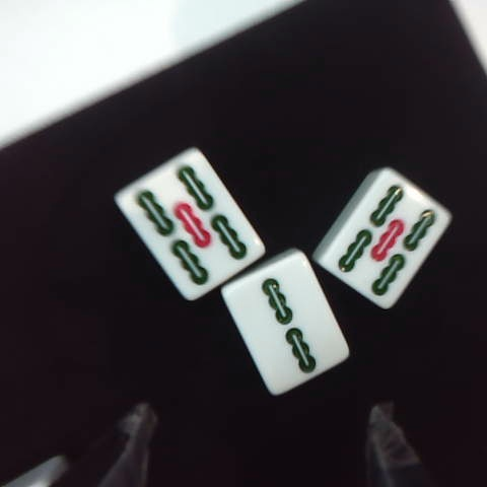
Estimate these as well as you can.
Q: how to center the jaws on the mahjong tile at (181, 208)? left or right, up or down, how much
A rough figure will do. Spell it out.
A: Left three centimetres and up one centimetre.
